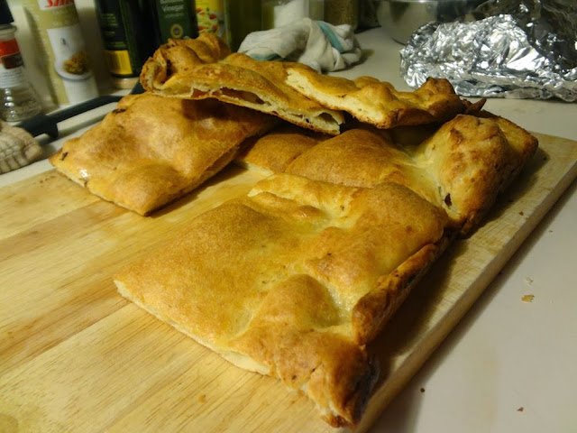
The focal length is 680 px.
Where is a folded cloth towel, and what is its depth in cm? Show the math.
Position in the image: (306, 44)
Opposite edges: (241, 43), (360, 47)
Size in pixels = sqrt((360 - 241)^2 + (47 - 43)^2) = 119 px
True size ≈ 16.0 cm
Depth = focal length * true size / size in pixels = 680 * 16.0 / 119 = 91.4 cm
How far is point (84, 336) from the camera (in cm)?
49.0
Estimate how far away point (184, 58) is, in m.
0.645
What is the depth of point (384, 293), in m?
0.462
